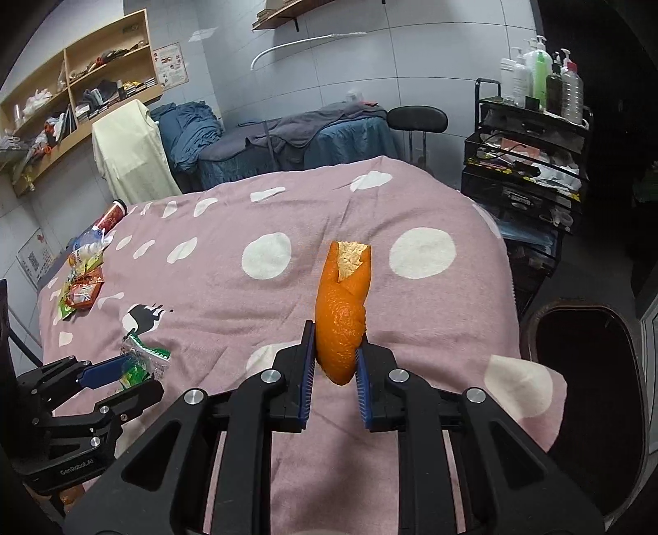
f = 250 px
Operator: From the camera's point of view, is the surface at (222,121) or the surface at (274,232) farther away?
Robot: the surface at (222,121)
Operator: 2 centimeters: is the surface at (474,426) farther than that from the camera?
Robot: yes
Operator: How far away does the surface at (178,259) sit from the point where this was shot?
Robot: roughly 37.5 centimeters
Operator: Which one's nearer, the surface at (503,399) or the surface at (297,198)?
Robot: the surface at (503,399)
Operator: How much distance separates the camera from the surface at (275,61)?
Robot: roughly 144.7 centimeters
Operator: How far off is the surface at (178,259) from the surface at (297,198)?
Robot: roughly 22.8 centimeters
